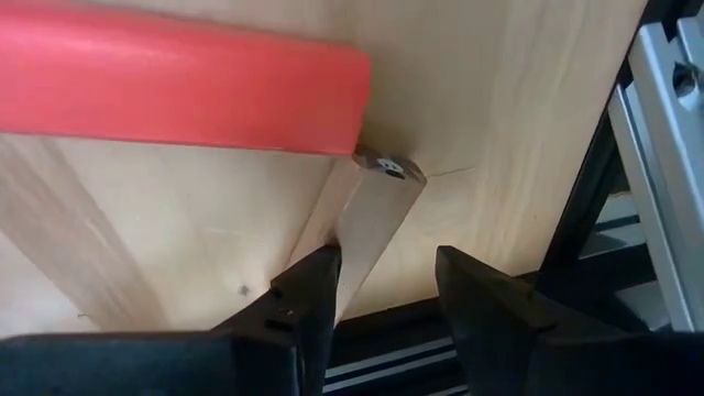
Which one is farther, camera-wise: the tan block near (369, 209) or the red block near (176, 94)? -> Looks like the tan block.
